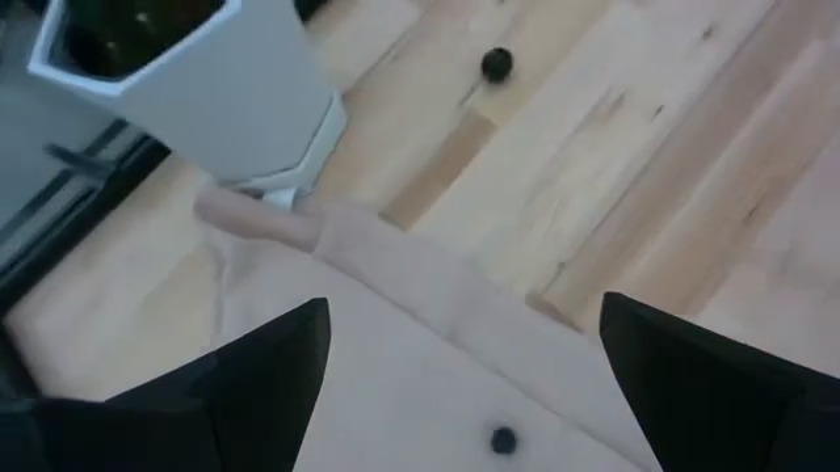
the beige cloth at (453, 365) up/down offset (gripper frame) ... Down by 0.10 meters
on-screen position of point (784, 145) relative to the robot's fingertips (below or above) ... Above
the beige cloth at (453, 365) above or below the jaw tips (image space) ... Below
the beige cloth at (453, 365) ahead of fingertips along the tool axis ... 0.12 meters
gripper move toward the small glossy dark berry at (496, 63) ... Right by 0.04 meters, then up by 0.07 meters, then forward by 0.24 meters
